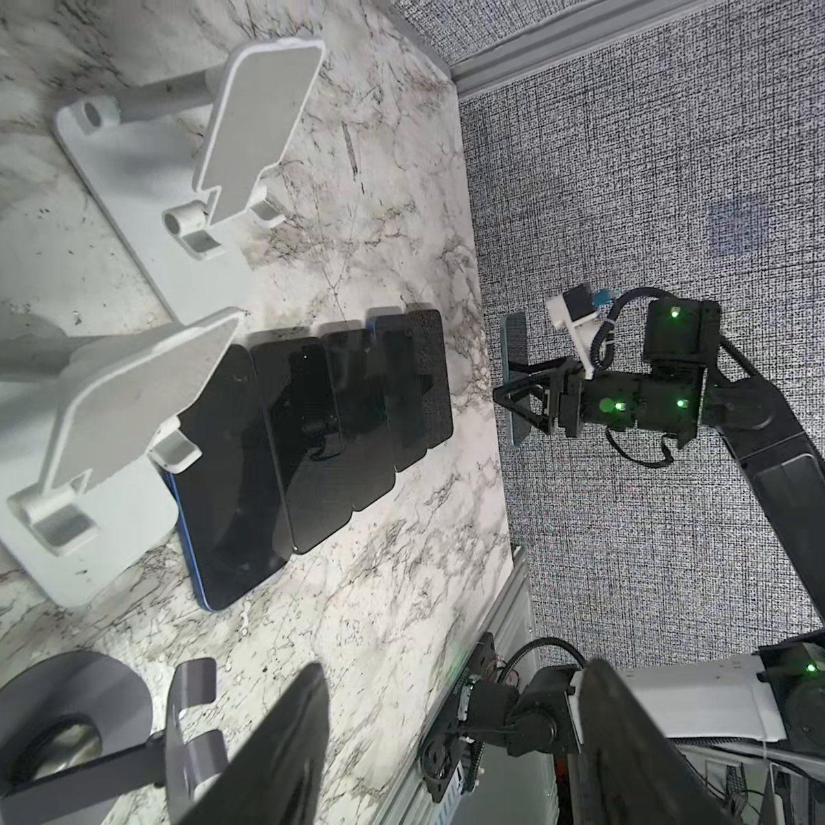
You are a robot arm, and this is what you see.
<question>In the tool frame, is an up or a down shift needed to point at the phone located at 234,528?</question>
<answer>down</answer>
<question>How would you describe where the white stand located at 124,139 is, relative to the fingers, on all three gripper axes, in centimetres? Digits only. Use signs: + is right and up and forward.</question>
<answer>[-17, +10, +22]</answer>
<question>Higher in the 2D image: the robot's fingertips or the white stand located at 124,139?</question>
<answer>the white stand located at 124,139</answer>
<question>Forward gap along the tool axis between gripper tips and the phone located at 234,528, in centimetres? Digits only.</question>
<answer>17</answer>
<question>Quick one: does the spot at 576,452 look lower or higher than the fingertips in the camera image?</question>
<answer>higher</answer>
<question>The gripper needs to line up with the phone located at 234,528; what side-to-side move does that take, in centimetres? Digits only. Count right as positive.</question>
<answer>-13</answer>
